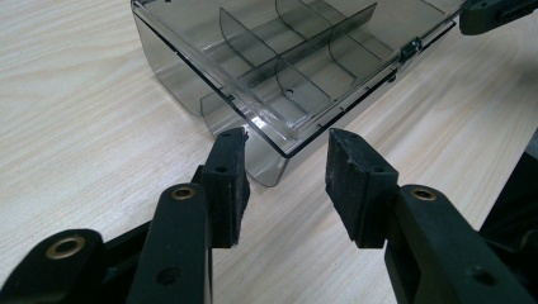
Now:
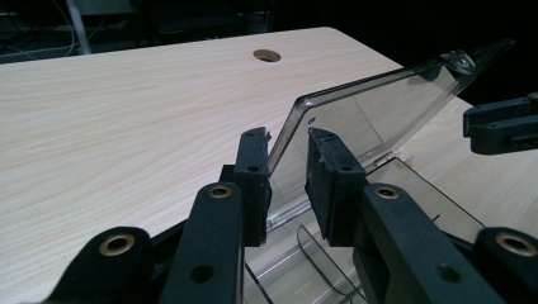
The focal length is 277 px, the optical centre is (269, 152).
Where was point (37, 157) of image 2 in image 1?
out of view
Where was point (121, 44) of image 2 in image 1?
out of view
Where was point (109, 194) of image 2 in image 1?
out of view
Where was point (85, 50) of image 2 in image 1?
out of view
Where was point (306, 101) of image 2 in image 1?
moved
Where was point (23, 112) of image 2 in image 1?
out of view
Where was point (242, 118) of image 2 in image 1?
out of view
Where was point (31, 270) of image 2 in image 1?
out of view
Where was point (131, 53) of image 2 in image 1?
out of view
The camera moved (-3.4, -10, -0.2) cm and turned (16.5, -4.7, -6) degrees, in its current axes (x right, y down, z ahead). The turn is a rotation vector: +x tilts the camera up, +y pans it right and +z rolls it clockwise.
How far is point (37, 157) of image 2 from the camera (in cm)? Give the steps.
In image 1: out of view, so can't triangulate
Depth ≈ 25.4 cm
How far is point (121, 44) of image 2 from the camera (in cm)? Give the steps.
In image 1: out of view, so can't triangulate
Depth ≈ 158.5 cm
